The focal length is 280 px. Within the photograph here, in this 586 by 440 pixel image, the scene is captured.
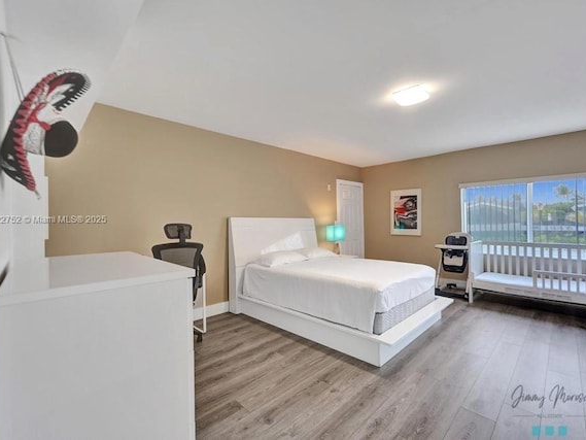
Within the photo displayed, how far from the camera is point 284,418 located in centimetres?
179

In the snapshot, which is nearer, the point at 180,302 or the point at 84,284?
the point at 84,284

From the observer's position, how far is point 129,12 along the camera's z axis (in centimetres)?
145

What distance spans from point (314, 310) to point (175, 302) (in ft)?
6.57

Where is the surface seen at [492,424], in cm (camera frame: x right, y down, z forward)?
(123, 125, 167)

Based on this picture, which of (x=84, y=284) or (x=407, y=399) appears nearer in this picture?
(x=84, y=284)

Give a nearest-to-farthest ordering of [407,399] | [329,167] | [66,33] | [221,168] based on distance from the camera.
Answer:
[66,33] → [407,399] → [221,168] → [329,167]

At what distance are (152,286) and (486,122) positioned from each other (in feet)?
13.3

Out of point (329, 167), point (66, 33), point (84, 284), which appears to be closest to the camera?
point (84, 284)

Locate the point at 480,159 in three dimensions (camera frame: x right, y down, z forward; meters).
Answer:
(3.17, -1.03, 4.62)

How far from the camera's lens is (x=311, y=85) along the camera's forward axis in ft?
8.27

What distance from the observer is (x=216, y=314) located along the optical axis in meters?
3.76

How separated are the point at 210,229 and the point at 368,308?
229 centimetres

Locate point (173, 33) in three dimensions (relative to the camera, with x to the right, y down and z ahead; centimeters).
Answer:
(-78, -122, 186)

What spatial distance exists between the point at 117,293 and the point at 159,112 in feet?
9.21

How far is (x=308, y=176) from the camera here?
512cm

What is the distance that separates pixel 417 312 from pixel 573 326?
1827 mm

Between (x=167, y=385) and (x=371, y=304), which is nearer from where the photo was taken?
(x=167, y=385)

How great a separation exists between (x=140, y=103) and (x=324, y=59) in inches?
78.5

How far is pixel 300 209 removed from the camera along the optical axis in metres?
4.96

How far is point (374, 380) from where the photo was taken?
2.17 meters

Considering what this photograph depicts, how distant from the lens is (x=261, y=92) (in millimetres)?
2674

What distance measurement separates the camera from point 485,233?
184 inches
